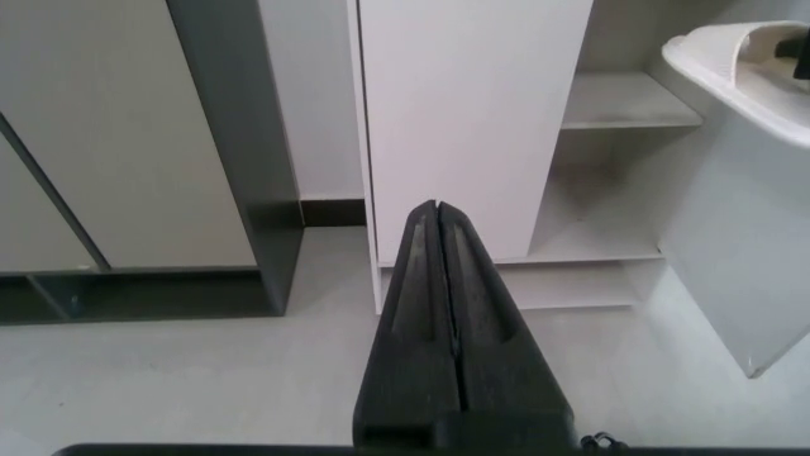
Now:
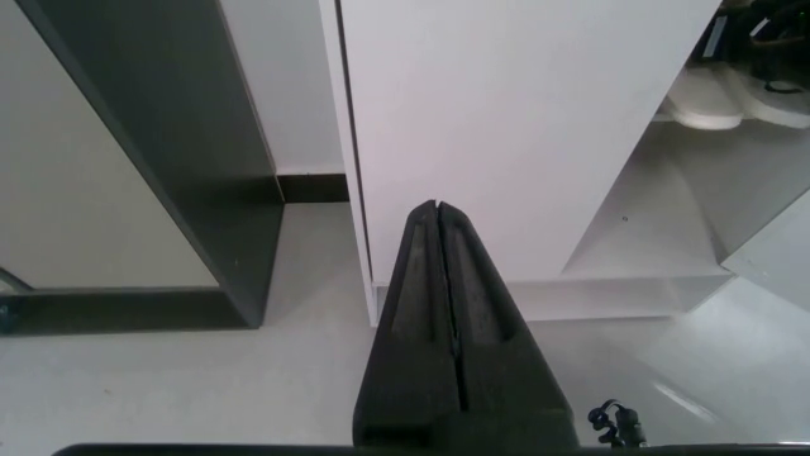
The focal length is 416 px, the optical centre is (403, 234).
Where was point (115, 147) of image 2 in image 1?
[208, 135]
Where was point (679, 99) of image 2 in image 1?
[591, 109]
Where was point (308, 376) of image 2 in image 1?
[323, 353]
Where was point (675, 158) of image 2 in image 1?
[618, 177]
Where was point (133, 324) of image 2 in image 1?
[177, 314]
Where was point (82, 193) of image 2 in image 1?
[176, 173]
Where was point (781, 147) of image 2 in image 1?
[677, 149]
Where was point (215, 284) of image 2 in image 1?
[254, 265]
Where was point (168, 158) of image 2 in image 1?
[236, 153]
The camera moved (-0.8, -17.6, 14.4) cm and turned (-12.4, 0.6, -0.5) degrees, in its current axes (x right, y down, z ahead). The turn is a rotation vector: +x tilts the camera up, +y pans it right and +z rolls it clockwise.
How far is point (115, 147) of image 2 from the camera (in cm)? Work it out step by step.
Same point in image 1: (208, 135)
Lens distortion: small
Corrected for the turn = (208, 135) rotated by (12.4, -0.6, 0.5) degrees = (188, 30)
Parallax in y = 30 - 147 = -117 px
Pixels from centre = 30 - 234 = -204 px
Depth = (focal length × move down - pixels from centre × move ahead) / parallax = (416 × (-17.6) - (-204) × 14.4) / (-117) = (-7321.6 - (-2937.6)) / (-117) = -4384 / (-117) = 37.5 cm
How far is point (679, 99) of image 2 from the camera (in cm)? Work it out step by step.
Same point in image 1: (591, 109)
Lens distortion: small
Corrected for the turn = (591, 109) rotated by (12.4, -0.6, 0.5) degrees = (605, 5)
Parallax in y = 5 - 99 = -94 px
Pixels from centre = 5 - 234 = -229 px
Depth = (focal length × move down - pixels from centre × move ahead) / parallax = (416 × (-17.6) - (-229) × 14.4) / (-94) = (-7321.6 - (-3297.6)) / (-94) = -4024 / (-94) = 42.8 cm
